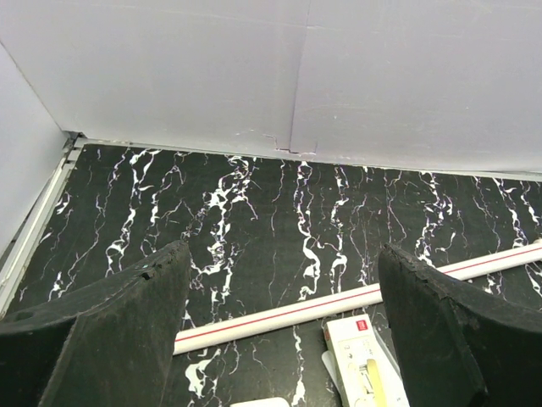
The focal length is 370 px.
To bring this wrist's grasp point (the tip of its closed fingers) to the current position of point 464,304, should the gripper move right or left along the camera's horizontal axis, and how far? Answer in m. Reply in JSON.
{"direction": "right", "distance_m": 0.039}

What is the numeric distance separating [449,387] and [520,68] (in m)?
0.526

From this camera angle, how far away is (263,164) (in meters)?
0.616

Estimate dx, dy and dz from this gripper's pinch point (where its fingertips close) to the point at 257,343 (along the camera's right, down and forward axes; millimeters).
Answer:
(-21, 157, 311)

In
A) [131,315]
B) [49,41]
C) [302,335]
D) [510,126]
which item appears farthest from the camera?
[510,126]

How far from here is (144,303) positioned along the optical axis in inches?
4.04

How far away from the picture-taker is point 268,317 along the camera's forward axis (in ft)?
1.490

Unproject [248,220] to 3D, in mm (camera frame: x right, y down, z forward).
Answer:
(-33, 26, 557)

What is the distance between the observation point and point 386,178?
605 millimetres

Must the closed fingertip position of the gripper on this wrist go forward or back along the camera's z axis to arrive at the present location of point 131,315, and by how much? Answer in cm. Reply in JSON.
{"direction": "back", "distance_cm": 5.5}

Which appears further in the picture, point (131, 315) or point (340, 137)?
point (340, 137)

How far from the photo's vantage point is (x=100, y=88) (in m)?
0.559

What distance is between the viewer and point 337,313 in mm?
475

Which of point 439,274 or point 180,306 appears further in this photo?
point 180,306

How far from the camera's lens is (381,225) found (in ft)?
1.824

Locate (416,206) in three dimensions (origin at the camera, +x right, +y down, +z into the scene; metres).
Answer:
(0.233, 0.005, 0.576)

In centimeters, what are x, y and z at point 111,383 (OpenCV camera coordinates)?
(-3.6, 4.1, 8.4)

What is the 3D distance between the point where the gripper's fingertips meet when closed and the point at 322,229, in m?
0.409

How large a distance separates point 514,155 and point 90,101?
70.0 centimetres

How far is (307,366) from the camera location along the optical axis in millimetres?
446

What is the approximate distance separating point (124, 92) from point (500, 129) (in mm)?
580

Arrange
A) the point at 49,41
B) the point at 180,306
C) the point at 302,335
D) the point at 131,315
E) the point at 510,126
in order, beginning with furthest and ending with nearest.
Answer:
the point at 510,126 > the point at 49,41 > the point at 302,335 > the point at 180,306 > the point at 131,315

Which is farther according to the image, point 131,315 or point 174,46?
point 174,46

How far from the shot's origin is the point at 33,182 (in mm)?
605

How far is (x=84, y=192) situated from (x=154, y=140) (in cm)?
14.0

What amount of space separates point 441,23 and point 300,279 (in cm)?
36.6

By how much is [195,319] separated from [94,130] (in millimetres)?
379
